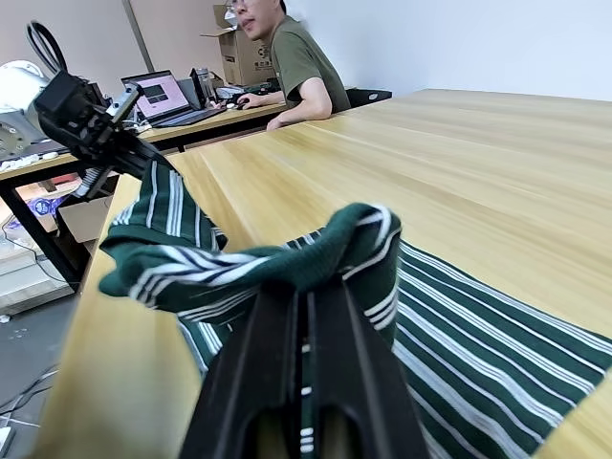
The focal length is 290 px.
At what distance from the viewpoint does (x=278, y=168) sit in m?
0.600

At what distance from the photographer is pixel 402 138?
60.9cm

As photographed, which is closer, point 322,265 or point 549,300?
point 322,265

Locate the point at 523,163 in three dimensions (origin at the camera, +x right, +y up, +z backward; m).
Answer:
(0.318, 0.125, -0.426)

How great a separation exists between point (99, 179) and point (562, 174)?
0.564 meters

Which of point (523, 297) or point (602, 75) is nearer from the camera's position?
point (523, 297)

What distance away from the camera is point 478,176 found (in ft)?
1.376

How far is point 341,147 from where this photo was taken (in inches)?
25.00

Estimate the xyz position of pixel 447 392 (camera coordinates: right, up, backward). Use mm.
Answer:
(91, -94, -189)

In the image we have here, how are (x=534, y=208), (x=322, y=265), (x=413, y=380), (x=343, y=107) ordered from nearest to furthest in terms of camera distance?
(x=322, y=265) < (x=413, y=380) < (x=534, y=208) < (x=343, y=107)

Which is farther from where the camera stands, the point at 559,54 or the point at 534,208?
the point at 559,54

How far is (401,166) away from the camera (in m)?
0.497

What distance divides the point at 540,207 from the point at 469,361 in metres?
0.242

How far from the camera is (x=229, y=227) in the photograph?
43.3 centimetres

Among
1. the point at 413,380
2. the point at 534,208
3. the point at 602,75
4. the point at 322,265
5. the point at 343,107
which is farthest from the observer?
the point at 343,107

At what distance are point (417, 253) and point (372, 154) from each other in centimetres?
32.4

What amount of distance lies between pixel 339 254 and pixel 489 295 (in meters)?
0.218

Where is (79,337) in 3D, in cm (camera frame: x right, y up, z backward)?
(-23.6, -9.3, -30.2)

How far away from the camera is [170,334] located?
0.284 m

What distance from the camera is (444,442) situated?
17.0 cm

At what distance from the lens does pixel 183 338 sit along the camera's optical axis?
0.911 feet

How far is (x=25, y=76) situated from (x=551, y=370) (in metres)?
0.522

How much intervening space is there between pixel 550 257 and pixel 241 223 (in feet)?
1.209
